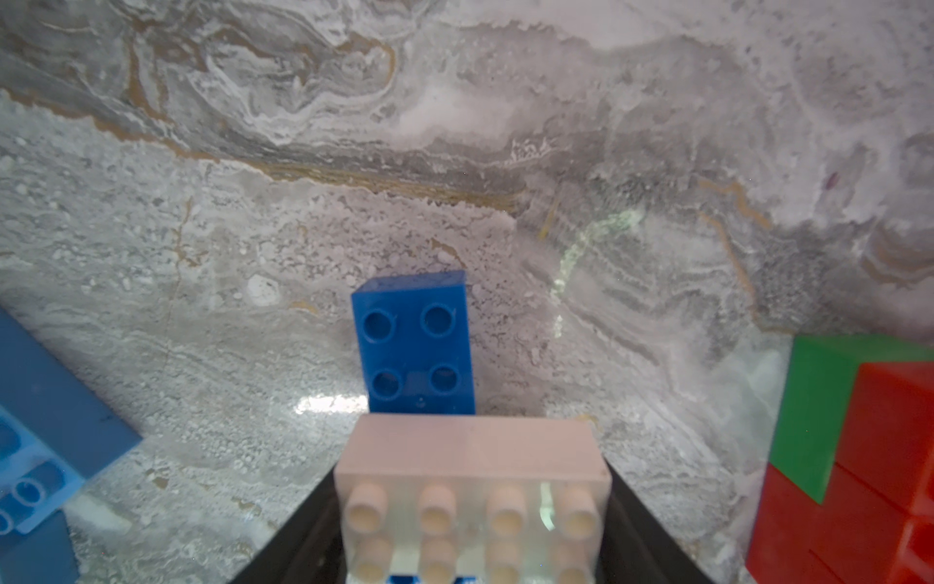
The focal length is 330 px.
Input: Up-down offset from the TCP line to the green brick at x=825, y=363, per the wrist camera?
Output: up by 20 millimeters
Input: Need to align with the deeper blue block at x=416, y=392: what's my horizontal and vertical correction?
Options: left by 15 millimeters, up by 22 millimeters | left by 15 millimeters, down by 22 millimeters
Output: left by 15 millimeters, up by 22 millimeters
Input: How far left or right should I steer the arm to line up with the green brick at x=825, y=363?
Options: left by 114 millimeters | right by 114 millimeters
Output: right by 114 millimeters
